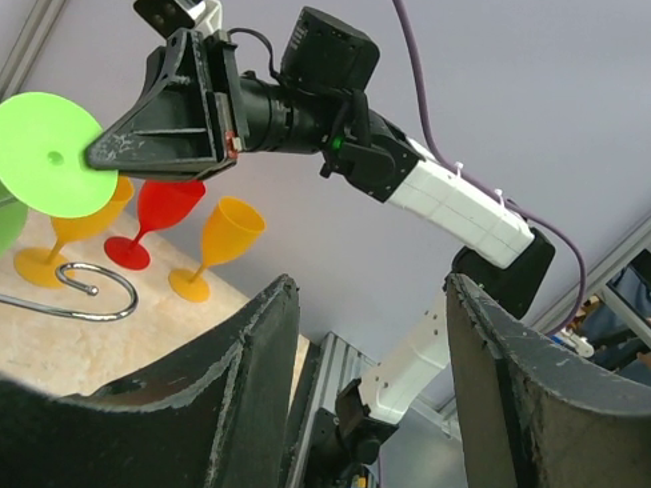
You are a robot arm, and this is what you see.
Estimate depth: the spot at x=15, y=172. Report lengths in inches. 11.2 in
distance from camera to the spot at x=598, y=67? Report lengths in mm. 775 mm
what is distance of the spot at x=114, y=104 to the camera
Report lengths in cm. 93.5 cm
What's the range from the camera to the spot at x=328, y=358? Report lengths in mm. 991 mm
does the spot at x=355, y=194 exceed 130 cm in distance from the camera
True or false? False
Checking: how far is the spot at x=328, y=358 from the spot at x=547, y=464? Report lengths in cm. 94.9 cm
